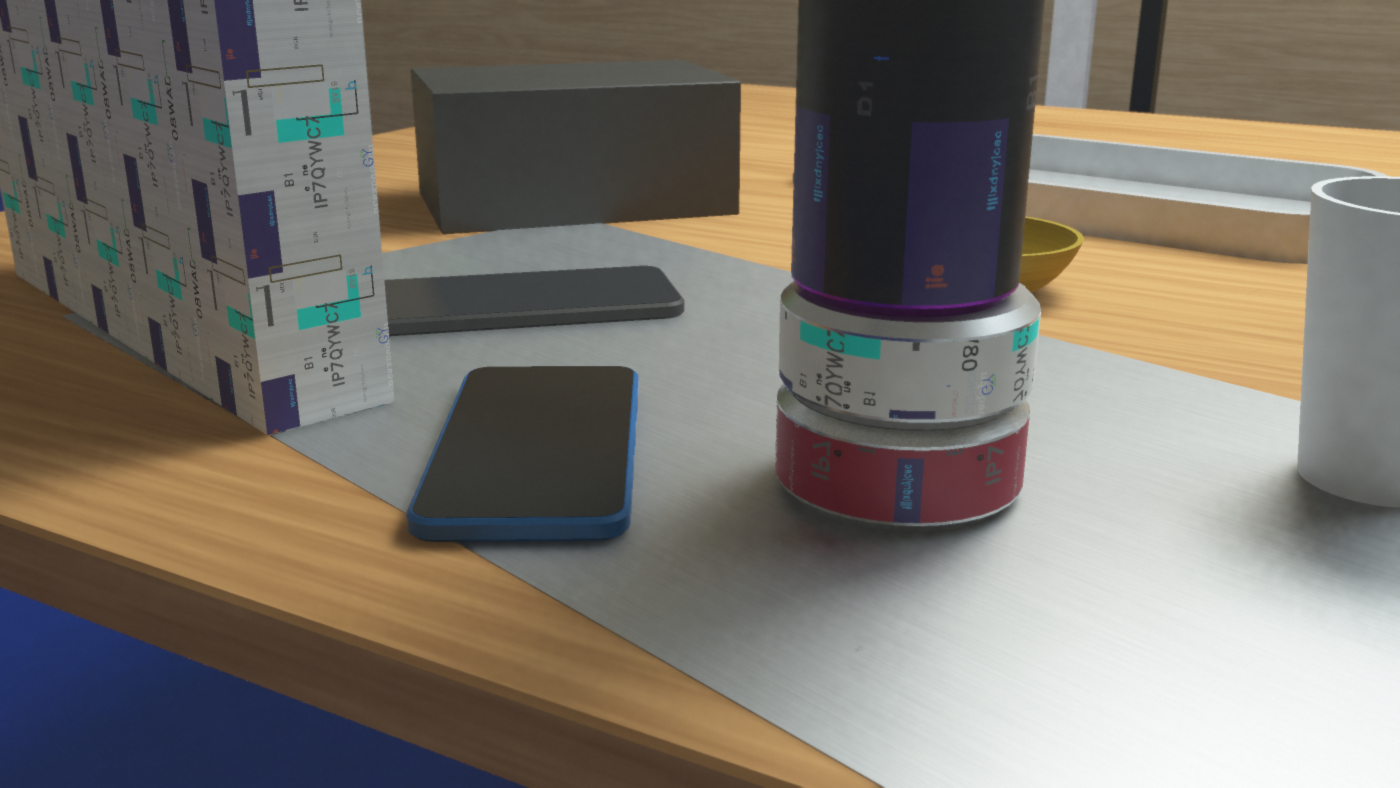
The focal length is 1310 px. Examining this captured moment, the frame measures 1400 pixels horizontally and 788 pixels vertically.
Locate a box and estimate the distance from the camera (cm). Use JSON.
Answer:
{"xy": [575, 144], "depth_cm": 80.6}

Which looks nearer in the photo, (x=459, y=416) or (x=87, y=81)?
(x=459, y=416)

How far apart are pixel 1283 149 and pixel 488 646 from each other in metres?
0.950

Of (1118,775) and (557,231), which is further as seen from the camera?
(557,231)

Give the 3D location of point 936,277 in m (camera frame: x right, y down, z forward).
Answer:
(0.071, -0.035, 0.393)

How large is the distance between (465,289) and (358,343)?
0.149 m

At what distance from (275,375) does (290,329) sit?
18mm

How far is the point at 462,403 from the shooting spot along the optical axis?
50.5cm

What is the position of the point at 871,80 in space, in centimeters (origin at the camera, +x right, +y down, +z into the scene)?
(4.9, -9.0, 37.7)

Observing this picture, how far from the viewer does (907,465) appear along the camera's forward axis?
0.409 m

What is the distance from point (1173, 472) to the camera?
18.33 inches

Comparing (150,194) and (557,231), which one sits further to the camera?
(557,231)

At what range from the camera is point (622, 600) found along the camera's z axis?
1.243 ft

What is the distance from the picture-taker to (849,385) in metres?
0.407

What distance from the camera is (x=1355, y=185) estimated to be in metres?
0.455

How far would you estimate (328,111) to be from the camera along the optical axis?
0.477 metres

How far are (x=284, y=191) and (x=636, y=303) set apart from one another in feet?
0.659

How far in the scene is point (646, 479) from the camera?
1.505 ft
